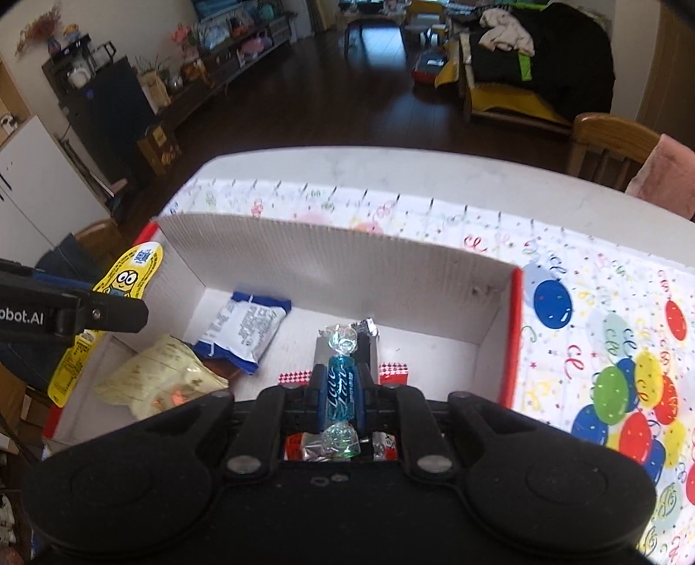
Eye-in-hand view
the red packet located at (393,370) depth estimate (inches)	9.5
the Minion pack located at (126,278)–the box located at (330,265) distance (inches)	5.4
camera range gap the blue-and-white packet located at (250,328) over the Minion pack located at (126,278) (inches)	3.7
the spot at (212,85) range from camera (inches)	87.0
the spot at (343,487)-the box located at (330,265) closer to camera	spot at (343,487)
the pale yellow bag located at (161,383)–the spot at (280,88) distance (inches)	111.4
